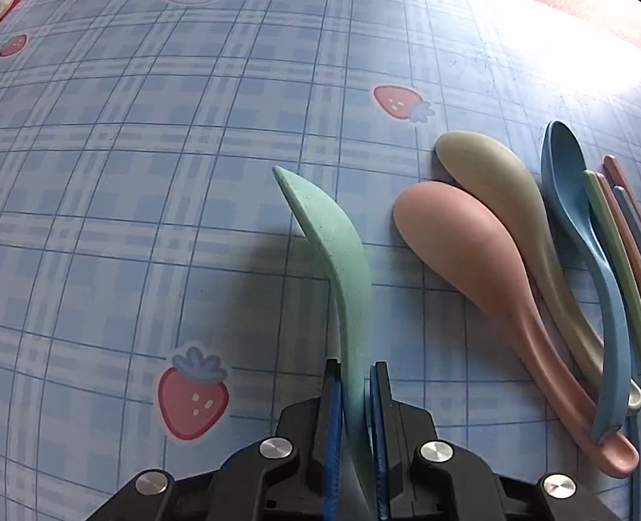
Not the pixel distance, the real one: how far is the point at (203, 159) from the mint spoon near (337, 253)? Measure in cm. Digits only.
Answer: 7.9
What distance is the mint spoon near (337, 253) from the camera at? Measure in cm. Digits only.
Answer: 11.7
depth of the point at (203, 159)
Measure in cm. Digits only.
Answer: 15.9
